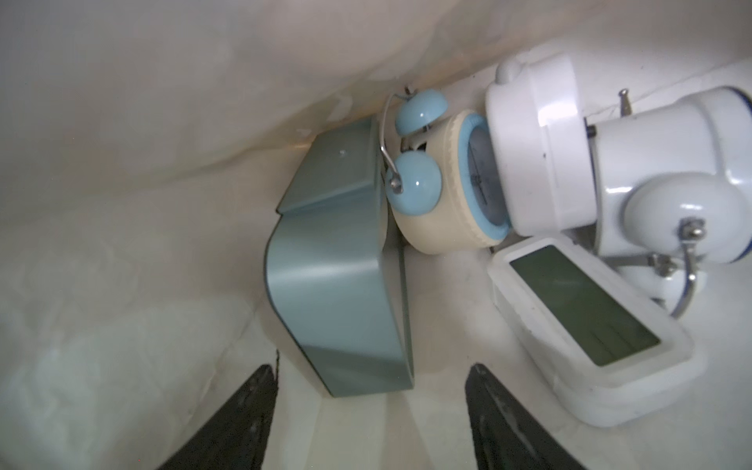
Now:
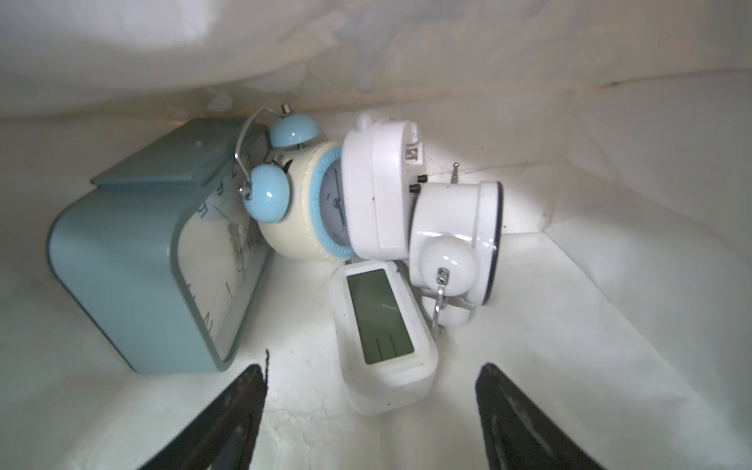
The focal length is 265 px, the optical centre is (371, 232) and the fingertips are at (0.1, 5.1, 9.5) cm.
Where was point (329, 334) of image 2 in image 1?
[502, 333]
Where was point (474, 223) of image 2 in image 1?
[715, 148]
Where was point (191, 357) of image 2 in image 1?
[386, 375]
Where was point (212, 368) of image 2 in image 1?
[406, 385]
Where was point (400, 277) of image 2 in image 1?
[583, 250]
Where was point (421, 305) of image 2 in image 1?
[629, 279]
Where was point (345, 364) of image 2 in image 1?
[563, 368]
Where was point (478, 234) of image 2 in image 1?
[727, 161]
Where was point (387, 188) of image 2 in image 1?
[563, 137]
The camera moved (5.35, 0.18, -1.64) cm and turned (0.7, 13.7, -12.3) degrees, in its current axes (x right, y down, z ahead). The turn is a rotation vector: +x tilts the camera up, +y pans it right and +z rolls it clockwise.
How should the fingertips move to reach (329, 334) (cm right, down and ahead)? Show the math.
Same point in image 1: (502, 333)
Lens distortion: small
With the camera's turn undone = (502, 333) rotated by (-0.7, -13.7, 12.3) degrees = (409, 347)
Parallax in x = 409 - 329 = 80 px
Pixels from centre = 409 - 371 = 38 px
Depth = (focal length * move right - pixels from centre * move ahead) / parallax = (265 * 5.35 - 38 * (-1.64)) / 80 = (1417.75 - (-62.32)) / 80 = 1480.07 / 80 = 18.5 cm
Right of the camera ≈ -3.0 cm
Down from the camera ≈ 6.7 cm
From the fingertips = (right, down, depth) - fingertips = (-3.0, 6.7, 18.5) - (0.1, 5.1, 9.5) = (-3.1, 1.6, 9.0) cm
Is that point where the fingertips would close? no
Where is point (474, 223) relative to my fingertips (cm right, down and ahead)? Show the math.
Same point in image 1: (715, 148)
Lens distortion: small
With the camera's turn undone = (715, 148) rotated by (-0.7, -13.7, 12.3) degrees = (590, 222)
Parallax in x = 590 - 474 = 116 px
Pixels from centre = 590 - 371 = 219 px
Depth = (focal length * move right - pixels from centre * move ahead) / parallax = (265 * 5.35 - 219 * (-1.64)) / 116 = (1417.75 - (-359.16)) / 116 = 1776.91 / 116 = 15.3 cm
Right of the camera = (x - centre x) * depth / focal length = (474 - 371) * 15.3 / 265 = 5.9 cm
Down from the camera = (y - centre y) * depth / focal length = (223 - 232) * 15.3 / 265 = -0.5 cm
From the fingertips = (right, down, depth) - fingertips = (5.9, -0.5, 15.3) - (0.1, 5.1, 9.5) = (5.8, -5.6, 5.8) cm
Is that point where the fingertips would close? no
